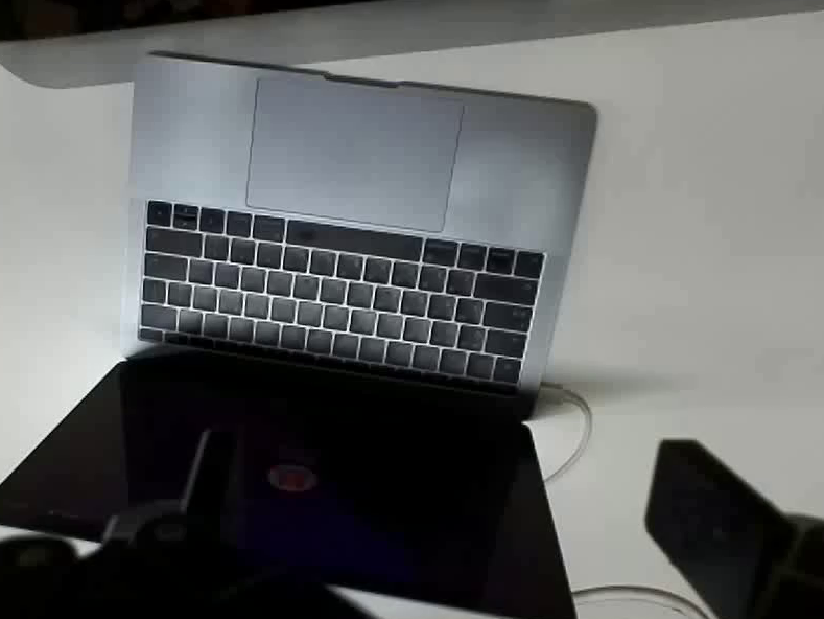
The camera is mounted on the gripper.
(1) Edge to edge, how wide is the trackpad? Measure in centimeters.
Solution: Around 8.5 centimetres
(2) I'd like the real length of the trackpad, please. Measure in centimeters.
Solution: Around 13.3 centimetres
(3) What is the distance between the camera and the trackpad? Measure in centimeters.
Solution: Around 50.7 centimetres
